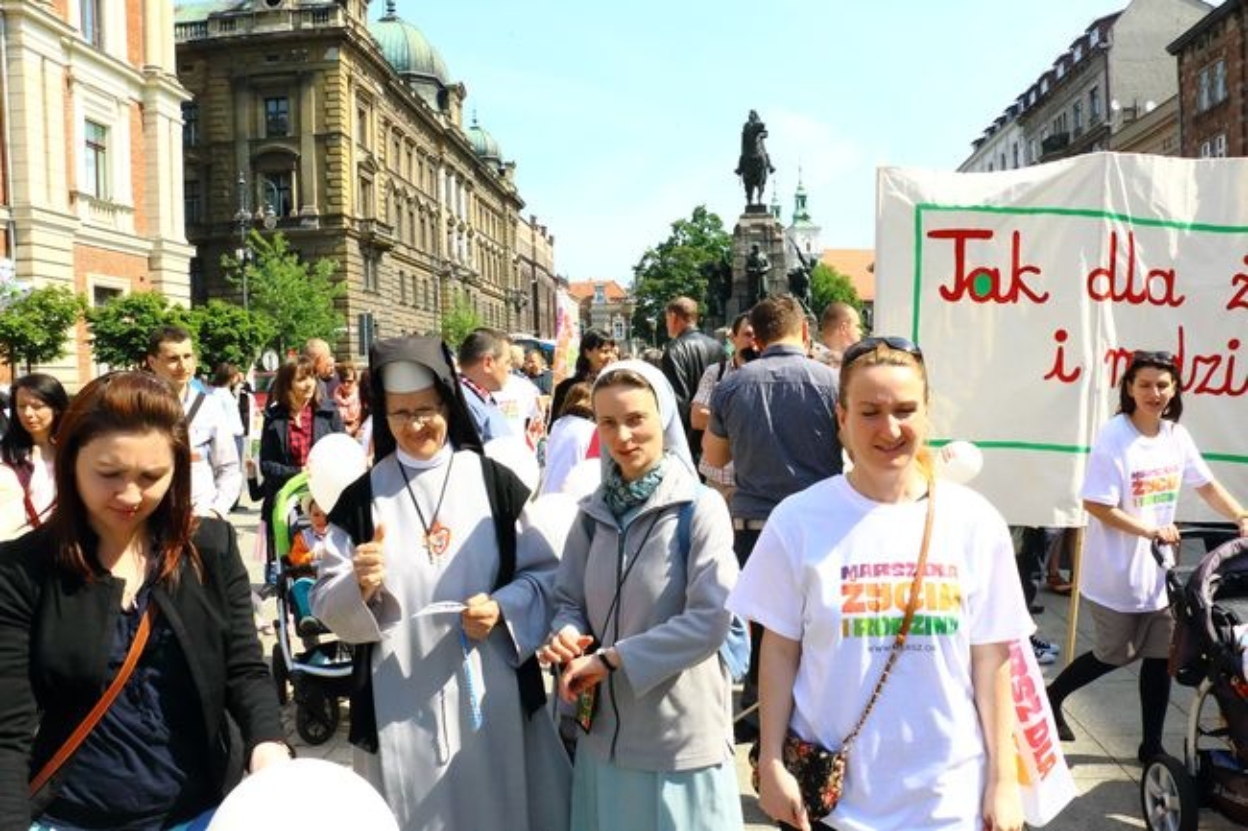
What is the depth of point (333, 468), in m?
3.693
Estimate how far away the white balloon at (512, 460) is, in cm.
336.7
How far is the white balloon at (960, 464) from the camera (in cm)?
427.7
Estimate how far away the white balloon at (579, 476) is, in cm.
379.5
